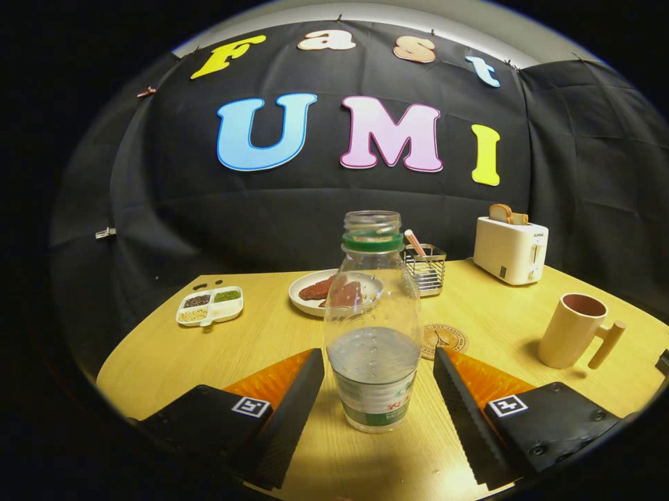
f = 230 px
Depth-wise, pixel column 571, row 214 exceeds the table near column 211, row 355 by 344 millimeters.
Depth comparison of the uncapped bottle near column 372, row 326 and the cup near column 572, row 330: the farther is the cup.
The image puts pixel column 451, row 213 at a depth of 709 millimeters.
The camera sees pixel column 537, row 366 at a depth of 166 millimeters.
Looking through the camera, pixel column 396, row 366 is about 109 millimeters away.
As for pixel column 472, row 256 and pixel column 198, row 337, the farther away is pixel column 472, row 256.
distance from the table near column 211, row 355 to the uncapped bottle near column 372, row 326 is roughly 302 millimeters
